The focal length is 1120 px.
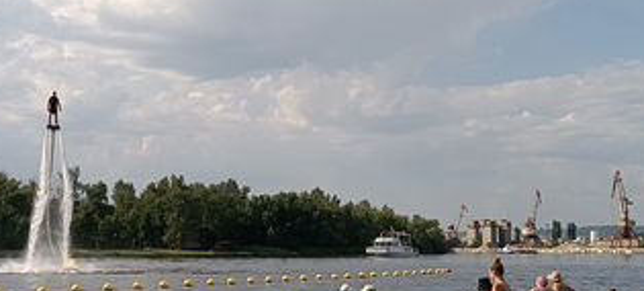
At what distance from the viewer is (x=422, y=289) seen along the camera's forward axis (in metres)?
73.3

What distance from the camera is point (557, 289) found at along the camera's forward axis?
1790 inches

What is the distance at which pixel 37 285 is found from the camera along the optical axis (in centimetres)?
6785

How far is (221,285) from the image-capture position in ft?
251
